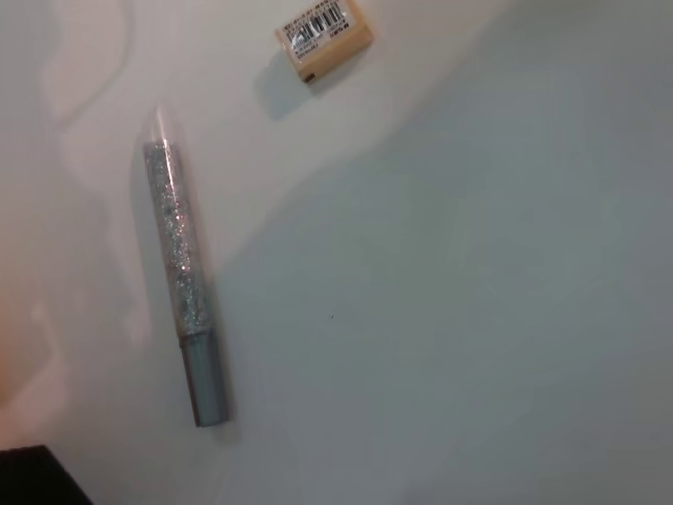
Report the point-to-point distance between the glue stick seen at (187, 283) and the eraser seen at (324, 37).
10.5 centimetres

Grasp planning: width of the glue stick?
1.4 centimetres

